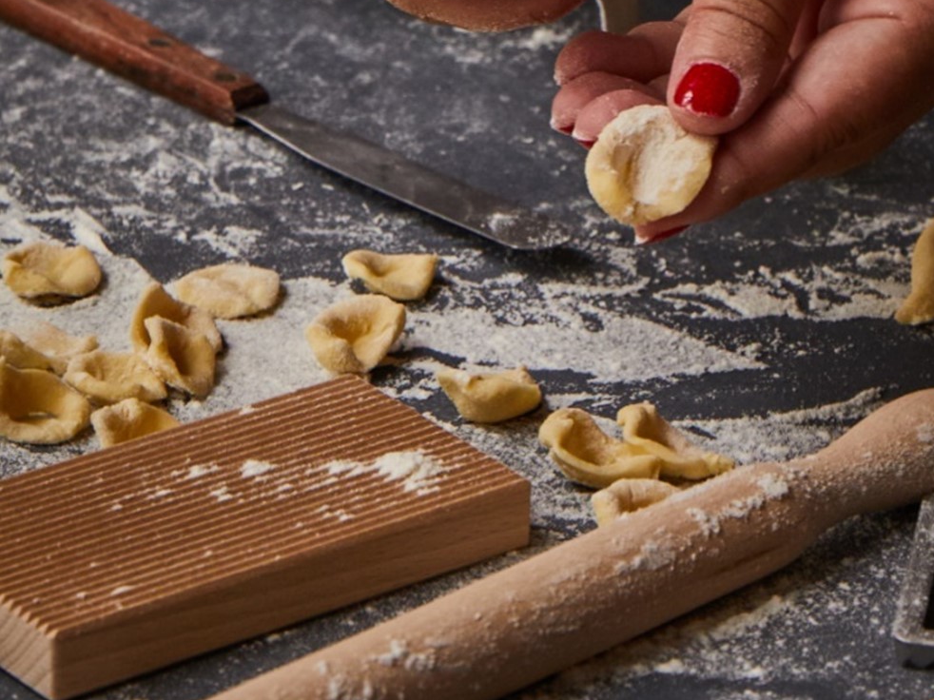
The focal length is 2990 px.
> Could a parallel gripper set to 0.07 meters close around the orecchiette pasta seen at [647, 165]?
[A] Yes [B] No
A
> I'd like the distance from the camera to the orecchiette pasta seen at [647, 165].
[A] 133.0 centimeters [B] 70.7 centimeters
B
